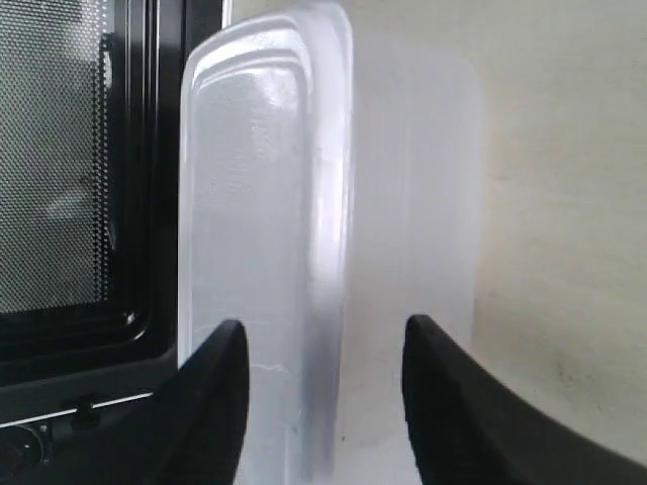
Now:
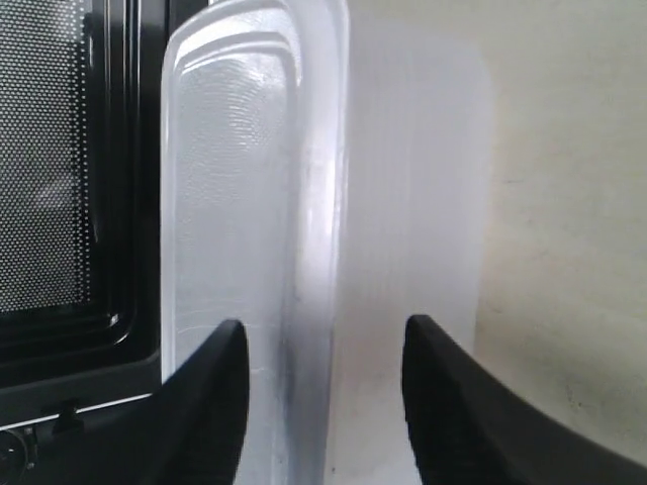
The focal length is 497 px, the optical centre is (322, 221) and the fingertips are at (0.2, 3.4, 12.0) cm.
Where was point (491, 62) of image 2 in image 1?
[482, 71]
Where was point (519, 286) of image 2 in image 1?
[511, 272]
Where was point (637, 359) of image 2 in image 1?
[619, 335]
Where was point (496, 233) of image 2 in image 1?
[488, 226]
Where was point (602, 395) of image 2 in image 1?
[589, 370]
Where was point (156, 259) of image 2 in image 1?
[173, 260]
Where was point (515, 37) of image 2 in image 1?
[502, 49]
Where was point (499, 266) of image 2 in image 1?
[493, 254]
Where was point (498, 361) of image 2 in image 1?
[495, 341]
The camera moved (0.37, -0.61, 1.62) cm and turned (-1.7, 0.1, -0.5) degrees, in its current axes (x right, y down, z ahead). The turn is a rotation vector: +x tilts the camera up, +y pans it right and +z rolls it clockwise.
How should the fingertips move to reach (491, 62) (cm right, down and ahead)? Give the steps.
Same point in image 1: (482, 71)
Lens distortion: small
With the camera's turn undone = (482, 71) rotated by (1.7, -0.1, 0.5) degrees = (484, 56)
Parallax in x = 484 - 491 = -7 px, too small to triangulate
Depth by eye ≈ 14.8 cm
Right of the camera = (x - centre x) · depth / focal length = (491 - 322) · 14.8 / 497 = 5.0 cm
Down from the camera = (y - centre y) · depth / focal length = (62 - 221) · 14.8 / 497 = -4.7 cm
Offset = (right, down, depth) - fingertips = (5.0, -4.7, 14.8) - (0.2, 3.4, 12.0) = (4.8, -8.1, 2.8) cm
Between the fingers? no
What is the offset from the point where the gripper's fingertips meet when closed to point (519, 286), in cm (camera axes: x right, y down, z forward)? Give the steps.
Same point in image 1: (511, 272)
Lens distortion: small
With the camera's turn undone = (511, 272) rotated by (1.7, -0.1, 0.5) degrees = (509, 259)
Parallax in y = 259 - 286 = -27 px
Pixels from centre = 259 - 221 = 38 px
Depth = (focal length · move down - pixels from centre · move ahead) / parallax = (497 · (-0.61) - 38 · 1.62) / (-27) = (-303.17 - 61.56) / (-27) = -364.73 / (-27) = 13.5 cm
Right of the camera = (x - centre x) · depth / focal length = (519 - 322) · 13.5 / 497 = 5.4 cm
Down from the camera = (y - centre y) · depth / focal length = (286 - 221) · 13.5 / 497 = 1.8 cm
Offset = (right, down, depth) - fingertips = (5.4, 1.8, 13.5) - (0.2, 3.4, 12.0) = (5.2, -1.6, 1.5) cm
Between the fingers? no
